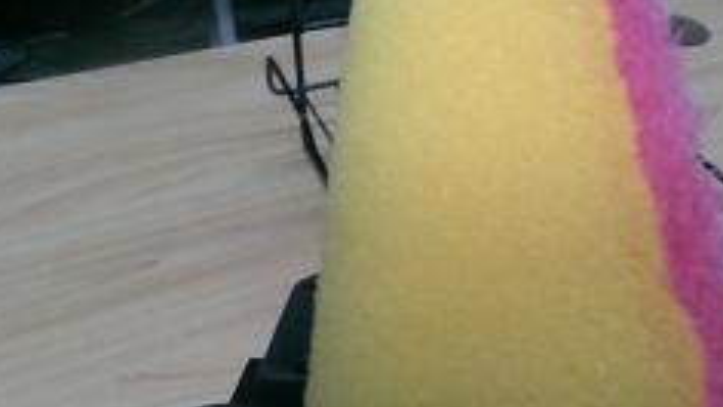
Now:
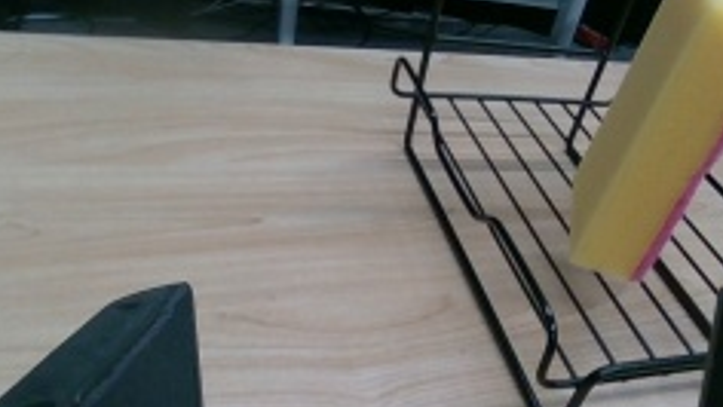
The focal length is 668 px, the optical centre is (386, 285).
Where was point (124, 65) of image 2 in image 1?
[1, 119]
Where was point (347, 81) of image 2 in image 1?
[238, 82]
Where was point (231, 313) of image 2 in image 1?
[132, 374]
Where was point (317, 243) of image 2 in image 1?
[217, 274]
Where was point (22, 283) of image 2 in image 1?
out of view
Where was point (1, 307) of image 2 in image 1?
out of view
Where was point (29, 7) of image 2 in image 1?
out of view
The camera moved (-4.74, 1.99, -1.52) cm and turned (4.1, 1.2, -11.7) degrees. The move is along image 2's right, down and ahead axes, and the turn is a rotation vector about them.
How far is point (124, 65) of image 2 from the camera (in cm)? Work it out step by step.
Same point in image 1: (1, 119)
Lens distortion: small
With the camera's turn undone = (1, 119) rotated by (-4.1, -1.2, 11.7) degrees = (27, 92)
Shift in x = 27 - 124 = -97 px
Pixels from centre = 27 - 386 = -359 px
Depth = (focal length * move right - pixels from centre * move ahead) / shift = (668 * (-4.74) - (-359) * (-1.52)) / (-97) = (-3166.32 - 545.68) / (-97) = -3712 / (-97) = 38.3 cm
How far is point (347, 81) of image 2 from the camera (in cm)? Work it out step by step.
Same point in image 1: (238, 82)
Lens distortion: small
With the camera's turn undone = (238, 82) rotated by (-4.1, -1.2, 11.7) degrees = (265, 106)
Shift in x = 265 - 347 = -82 px
Pixels from centre = 265 - 386 = -121 px
Depth = (focal length * move right - pixels from centre * move ahead) / shift = (668 * (-4.74) - (-121) * (-1.52)) / (-82) = (-3166.32 - 183.92) / (-82) = -3350.24 / (-82) = 40.9 cm
